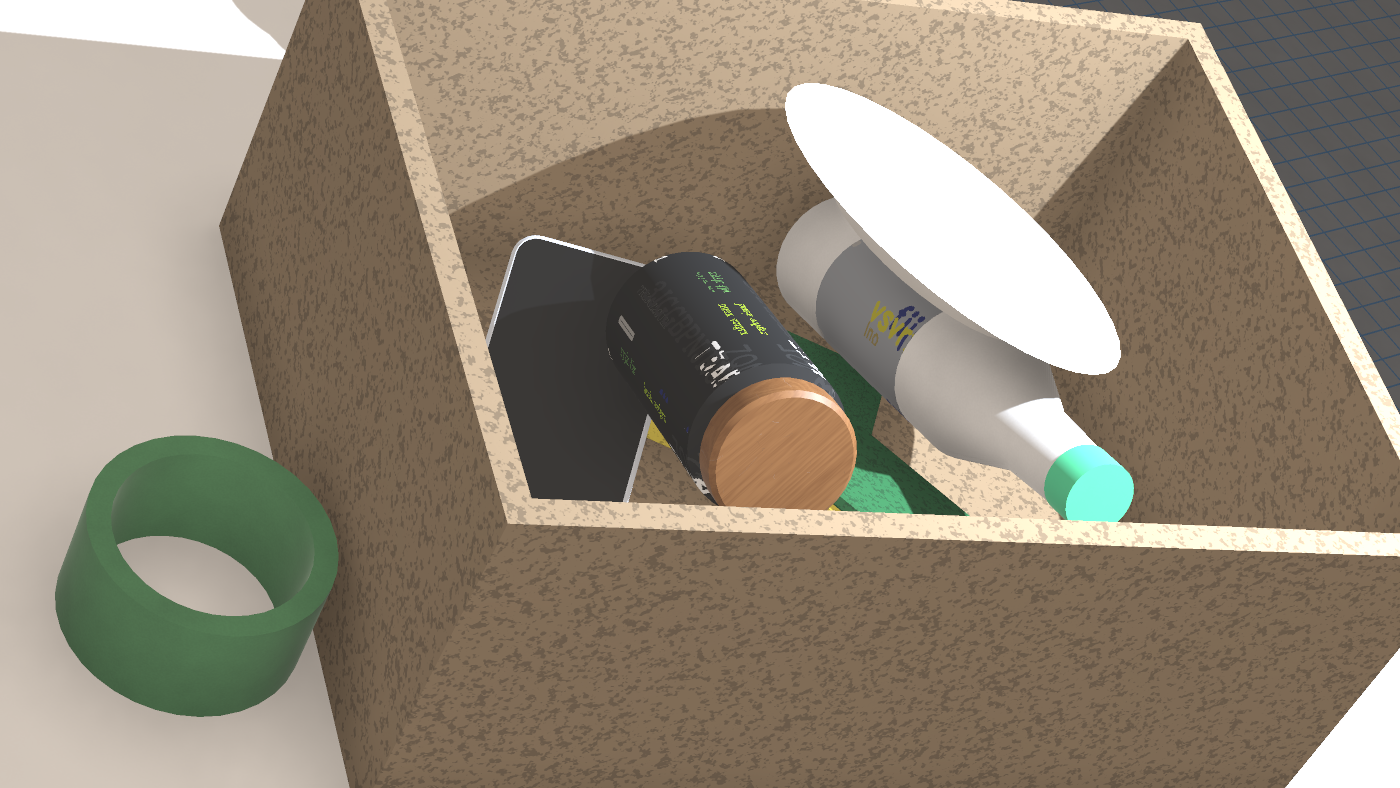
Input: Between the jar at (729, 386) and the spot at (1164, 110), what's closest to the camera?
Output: the jar at (729, 386)
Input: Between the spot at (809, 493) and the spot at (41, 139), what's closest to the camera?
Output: the spot at (809, 493)
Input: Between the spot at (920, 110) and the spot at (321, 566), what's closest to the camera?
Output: the spot at (321, 566)
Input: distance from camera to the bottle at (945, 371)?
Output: approximately 1.34 m
